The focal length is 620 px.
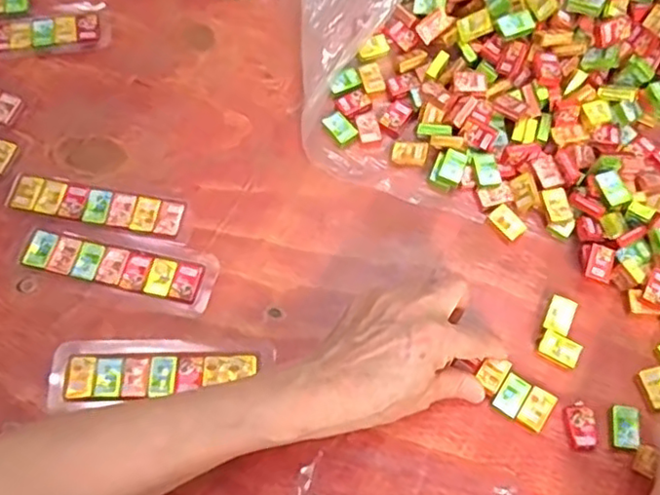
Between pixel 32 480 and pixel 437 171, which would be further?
pixel 437 171

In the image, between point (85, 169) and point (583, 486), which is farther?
point (85, 169)

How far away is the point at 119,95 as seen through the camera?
491 mm

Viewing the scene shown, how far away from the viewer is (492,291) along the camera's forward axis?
42.7cm

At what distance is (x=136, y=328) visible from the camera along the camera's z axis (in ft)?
1.37

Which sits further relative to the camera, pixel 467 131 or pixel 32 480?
pixel 467 131

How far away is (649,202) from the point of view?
43.9 centimetres

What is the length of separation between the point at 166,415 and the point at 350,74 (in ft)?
0.96

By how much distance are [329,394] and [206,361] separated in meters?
0.10

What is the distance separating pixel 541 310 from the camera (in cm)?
42.0

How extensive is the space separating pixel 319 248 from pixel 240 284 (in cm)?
6.0

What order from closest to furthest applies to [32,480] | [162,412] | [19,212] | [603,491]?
1. [32,480]
2. [162,412]
3. [603,491]
4. [19,212]

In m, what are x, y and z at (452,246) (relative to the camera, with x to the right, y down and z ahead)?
(0.088, -0.001, 0.440)

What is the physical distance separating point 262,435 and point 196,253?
0.15 m

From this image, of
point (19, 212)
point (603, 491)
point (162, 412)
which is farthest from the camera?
point (19, 212)

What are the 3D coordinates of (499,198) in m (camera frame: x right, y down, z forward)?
(0.123, -0.036, 0.446)

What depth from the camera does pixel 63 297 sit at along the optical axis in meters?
0.43

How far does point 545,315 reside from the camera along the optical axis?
1.370ft

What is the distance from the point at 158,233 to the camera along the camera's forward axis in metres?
0.44

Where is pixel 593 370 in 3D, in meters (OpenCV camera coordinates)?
(0.176, 0.082, 0.406)

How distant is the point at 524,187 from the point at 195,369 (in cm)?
26.1

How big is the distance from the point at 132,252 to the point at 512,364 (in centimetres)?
26.6

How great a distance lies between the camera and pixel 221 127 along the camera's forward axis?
0.48m
